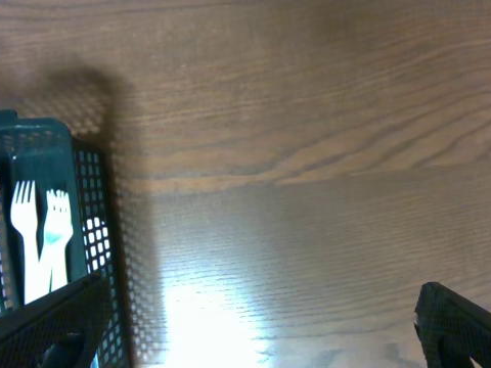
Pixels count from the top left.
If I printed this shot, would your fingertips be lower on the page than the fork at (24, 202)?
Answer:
Yes.
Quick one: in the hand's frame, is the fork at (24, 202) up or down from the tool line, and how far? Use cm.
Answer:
Move the gripper 8.9 cm down.
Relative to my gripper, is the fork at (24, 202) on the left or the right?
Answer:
Left for the fork at (24, 202).
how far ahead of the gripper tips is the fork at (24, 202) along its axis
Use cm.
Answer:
Close to 22.7 cm.
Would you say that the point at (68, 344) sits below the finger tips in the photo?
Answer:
Yes.
